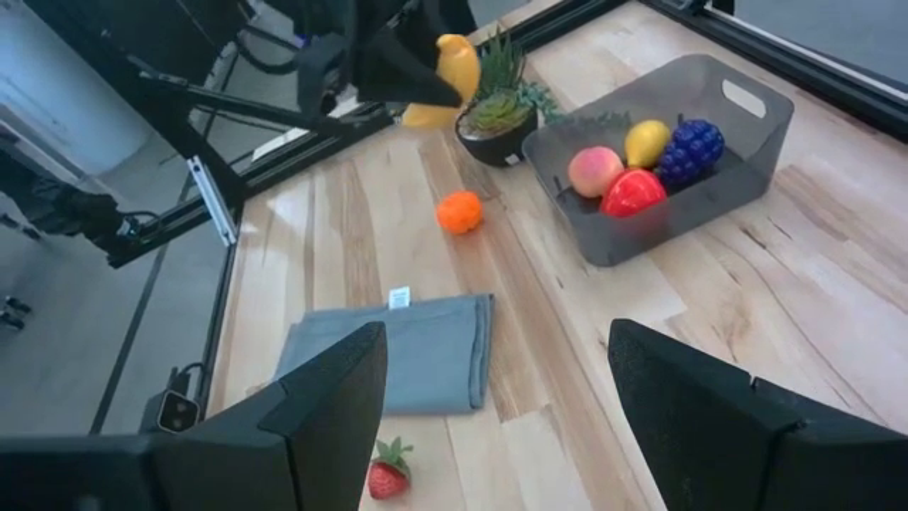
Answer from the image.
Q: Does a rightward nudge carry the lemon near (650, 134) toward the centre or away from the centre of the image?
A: away from the centre
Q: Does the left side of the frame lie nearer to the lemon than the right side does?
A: no
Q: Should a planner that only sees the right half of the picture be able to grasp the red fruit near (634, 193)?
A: yes
